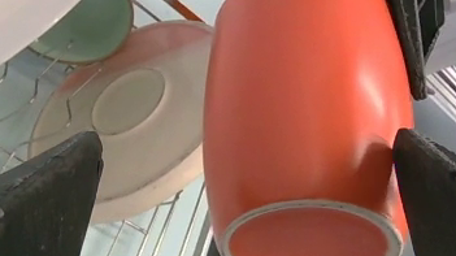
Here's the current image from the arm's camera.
[request] To put the orange mug dead centre, is aiming the camera a bit more to the left the correct fix?
[reply] No
[request] Which side edge of the image is the orange mug not close to, left or right?
[reply] Left
